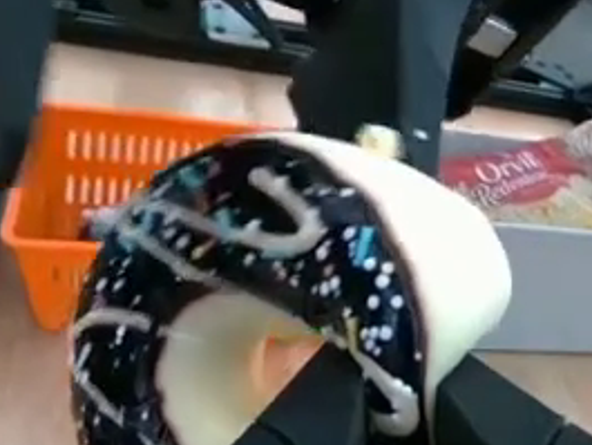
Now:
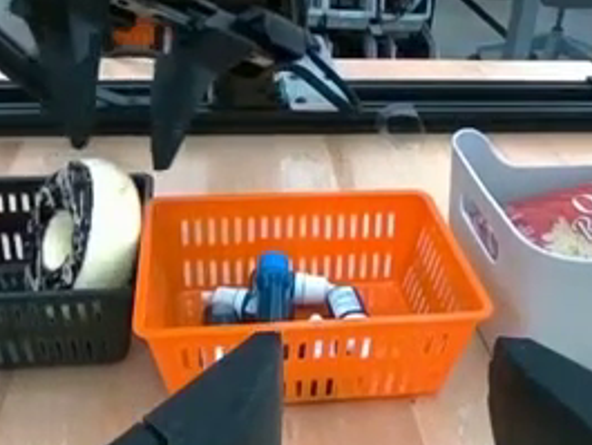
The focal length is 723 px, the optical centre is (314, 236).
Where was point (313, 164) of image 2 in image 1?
[223, 95]
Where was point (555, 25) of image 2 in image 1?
hidden
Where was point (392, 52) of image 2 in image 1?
hidden
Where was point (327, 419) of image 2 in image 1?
hidden
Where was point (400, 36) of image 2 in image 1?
out of view
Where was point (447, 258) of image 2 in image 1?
hidden
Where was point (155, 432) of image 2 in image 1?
on the gripper
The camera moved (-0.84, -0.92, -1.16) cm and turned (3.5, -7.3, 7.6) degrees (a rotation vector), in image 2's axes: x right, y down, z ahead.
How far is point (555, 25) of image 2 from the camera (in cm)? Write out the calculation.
Match in image 1: hidden, so can't triangulate
Depth ≈ 299.3 cm
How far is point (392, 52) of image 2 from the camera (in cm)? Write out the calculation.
Match in image 1: hidden, so can't triangulate
Depth ≈ 214.9 cm
